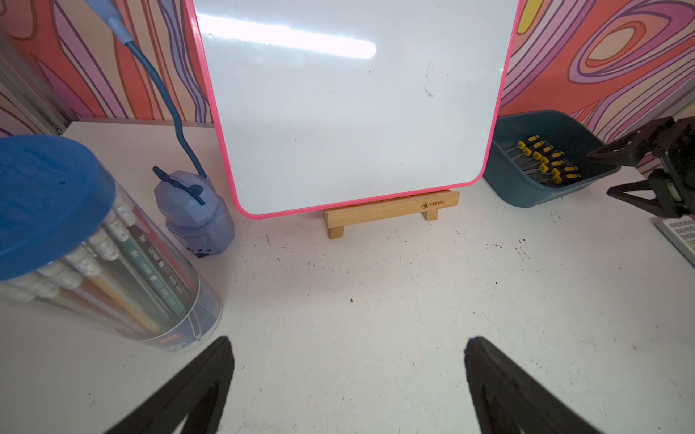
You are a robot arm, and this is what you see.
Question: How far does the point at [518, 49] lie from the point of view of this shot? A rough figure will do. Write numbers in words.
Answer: Forty-two centimetres

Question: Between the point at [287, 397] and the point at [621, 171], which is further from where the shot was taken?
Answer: The point at [621, 171]

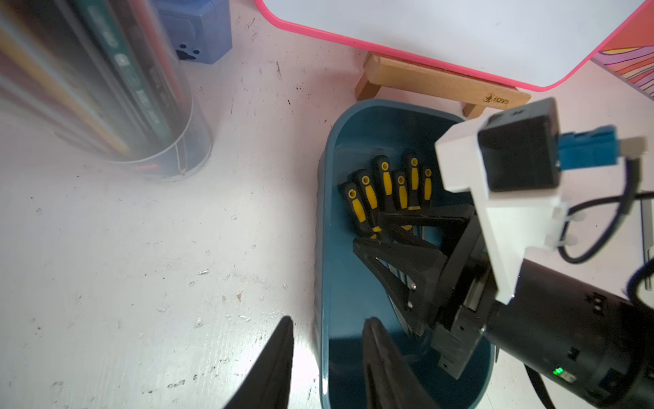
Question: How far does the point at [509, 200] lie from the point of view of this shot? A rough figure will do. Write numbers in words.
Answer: Eleven centimetres

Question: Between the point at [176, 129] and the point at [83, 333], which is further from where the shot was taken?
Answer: The point at [83, 333]

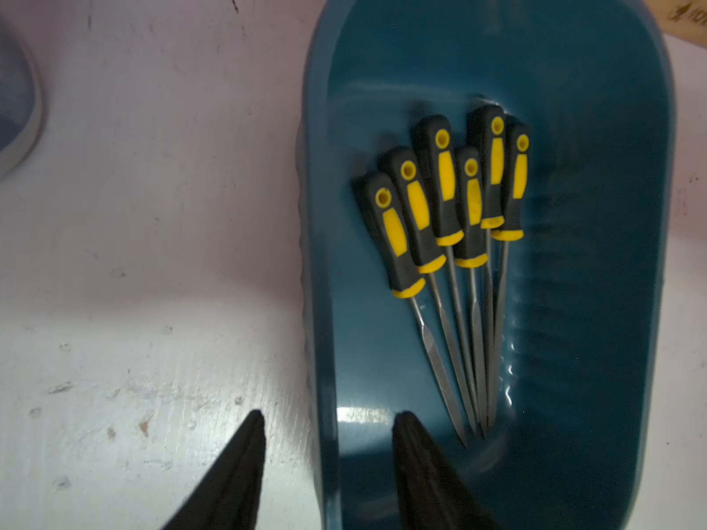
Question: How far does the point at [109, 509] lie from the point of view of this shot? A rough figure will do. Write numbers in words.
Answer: Twelve centimetres

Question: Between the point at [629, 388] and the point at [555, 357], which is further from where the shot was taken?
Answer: The point at [555, 357]

